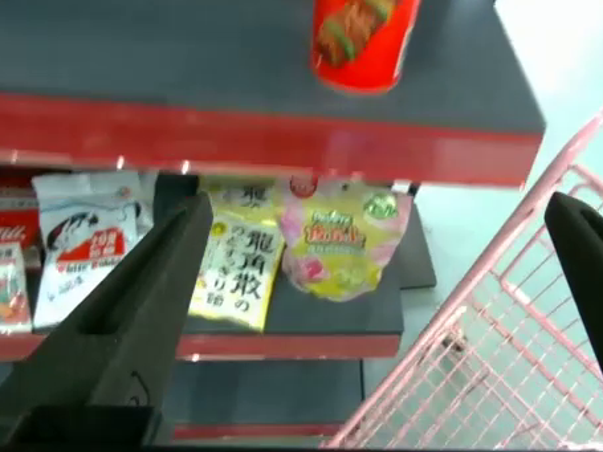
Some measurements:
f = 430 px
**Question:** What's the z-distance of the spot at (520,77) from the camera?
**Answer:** 31.8 centimetres

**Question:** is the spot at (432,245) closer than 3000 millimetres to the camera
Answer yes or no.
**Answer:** Yes

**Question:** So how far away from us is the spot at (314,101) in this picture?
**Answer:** 28.3 centimetres

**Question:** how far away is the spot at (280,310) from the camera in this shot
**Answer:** 64.7 centimetres

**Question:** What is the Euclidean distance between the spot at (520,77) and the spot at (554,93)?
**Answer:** 193.6 centimetres

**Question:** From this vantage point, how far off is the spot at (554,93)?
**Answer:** 190.0 centimetres

